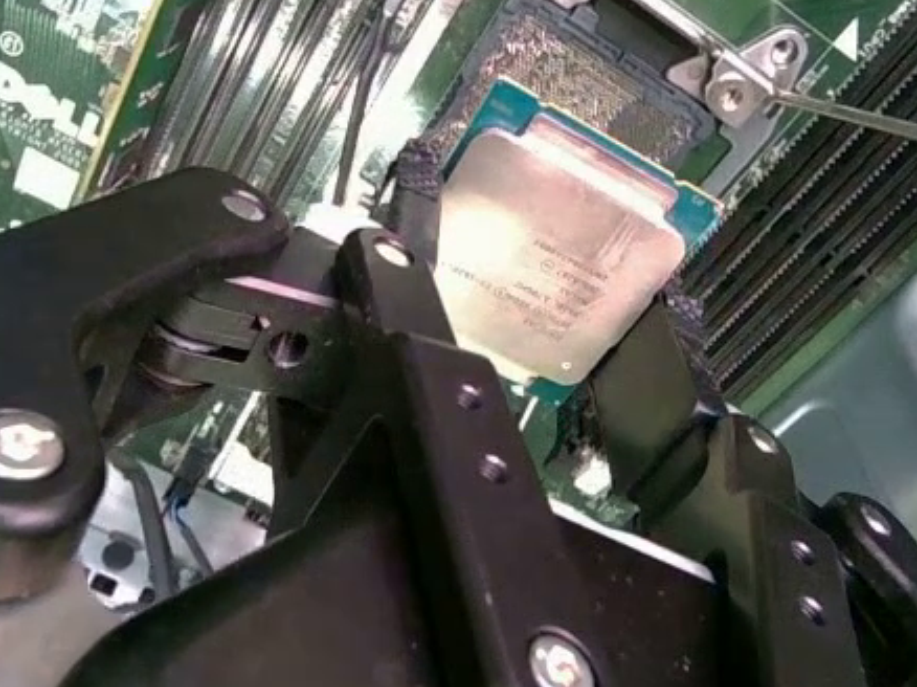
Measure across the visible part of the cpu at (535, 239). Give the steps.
Physical span ≈ 4.5 cm
Edges: (435, 176), (644, 308)
Span in the image = √((644 − 435)² + (308 − 176)²) = 247 px
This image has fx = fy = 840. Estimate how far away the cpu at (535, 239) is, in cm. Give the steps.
Depth = focal length × physical span / span in the image = 840 × 4.5 / 247 = 15.3 cm
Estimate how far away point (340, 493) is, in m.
0.09
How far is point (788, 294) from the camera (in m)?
0.20
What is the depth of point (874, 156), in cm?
17.6
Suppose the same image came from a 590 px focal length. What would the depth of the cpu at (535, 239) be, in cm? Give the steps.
Depth = focal length × physical span / span in the image = 590 × 4.5 / 247 = 10.7 cm
